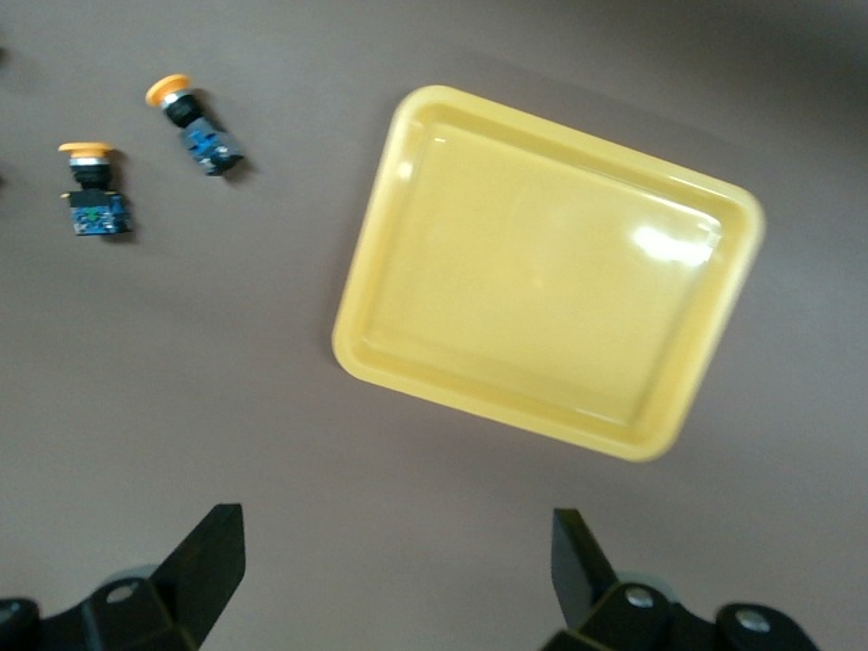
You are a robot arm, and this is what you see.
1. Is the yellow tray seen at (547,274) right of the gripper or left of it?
To center on the yellow tray, the arm must translate right.
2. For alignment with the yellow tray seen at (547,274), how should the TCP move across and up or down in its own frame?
The sideways and vertical offset from the gripper's axis to the yellow tray seen at (547,274) is 0.117 m right and 0.071 m up.
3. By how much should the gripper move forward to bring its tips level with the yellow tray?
Along where the gripper points, the separation between its tips and the yellow tray is 0.339 m.
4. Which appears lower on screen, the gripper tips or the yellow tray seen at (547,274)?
In the photo, the gripper tips appear lower than the yellow tray seen at (547,274).
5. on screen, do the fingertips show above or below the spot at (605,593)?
In the frame, the fingertips are above the spot at (605,593).
